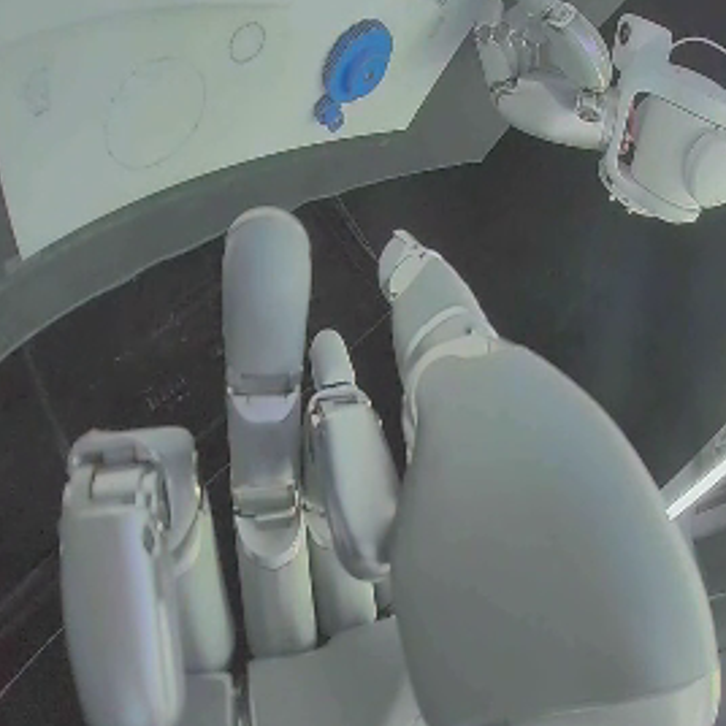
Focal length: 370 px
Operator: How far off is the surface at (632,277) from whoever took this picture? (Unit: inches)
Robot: Around 29.3 inches.
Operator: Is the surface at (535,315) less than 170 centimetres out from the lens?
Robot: yep
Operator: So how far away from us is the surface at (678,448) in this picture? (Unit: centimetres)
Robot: About 80.5 centimetres.
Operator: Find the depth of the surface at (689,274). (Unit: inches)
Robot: 26.4 inches or so.
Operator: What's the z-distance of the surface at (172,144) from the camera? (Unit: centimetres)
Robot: 21.4 centimetres or so.
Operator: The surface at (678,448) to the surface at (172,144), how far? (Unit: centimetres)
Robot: ~125.2 centimetres
